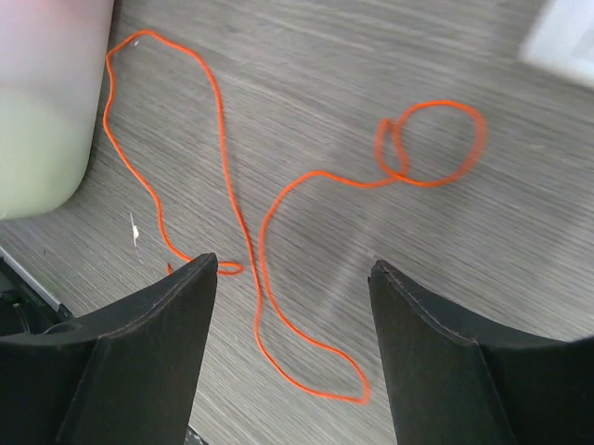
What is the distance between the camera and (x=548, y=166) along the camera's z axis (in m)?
0.148

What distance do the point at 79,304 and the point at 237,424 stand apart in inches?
6.34

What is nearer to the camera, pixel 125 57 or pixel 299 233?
pixel 299 233

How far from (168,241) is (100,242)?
6.9 cm

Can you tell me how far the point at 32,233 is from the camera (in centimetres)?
30.7

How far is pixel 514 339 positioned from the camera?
0.068 metres

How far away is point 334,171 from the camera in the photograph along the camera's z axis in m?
0.187

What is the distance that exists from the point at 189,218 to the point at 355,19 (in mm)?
148

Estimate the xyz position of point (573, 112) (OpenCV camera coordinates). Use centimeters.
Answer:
(10.9, -4.3, 14.3)

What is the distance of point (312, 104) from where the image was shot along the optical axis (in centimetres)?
18.9

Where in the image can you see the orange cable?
(314, 174)

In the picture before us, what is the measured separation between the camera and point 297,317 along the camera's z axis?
0.671 feet

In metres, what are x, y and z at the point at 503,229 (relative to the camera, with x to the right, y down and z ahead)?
(0.089, 0.003, 0.157)

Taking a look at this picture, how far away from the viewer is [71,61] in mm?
217

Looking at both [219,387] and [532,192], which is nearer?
[532,192]

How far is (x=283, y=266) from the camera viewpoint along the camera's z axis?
8.09 inches

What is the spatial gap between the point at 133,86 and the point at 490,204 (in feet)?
0.745

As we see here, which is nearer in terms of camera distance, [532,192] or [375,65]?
[532,192]
